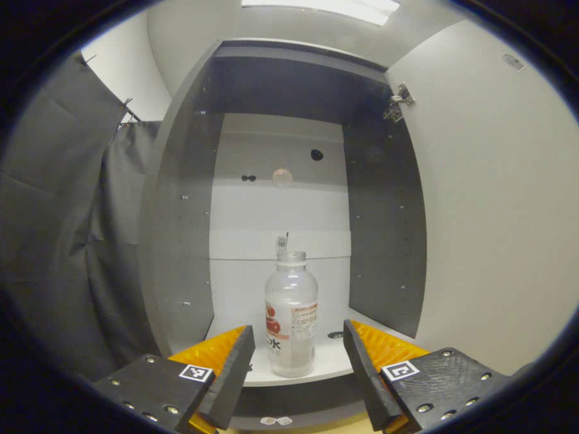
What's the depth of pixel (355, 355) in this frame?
99 millimetres
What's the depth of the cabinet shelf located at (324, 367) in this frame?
226 millimetres
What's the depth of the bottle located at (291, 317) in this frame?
205 millimetres
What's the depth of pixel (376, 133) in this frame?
419 millimetres
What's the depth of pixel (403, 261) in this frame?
330 millimetres
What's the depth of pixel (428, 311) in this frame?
240 millimetres
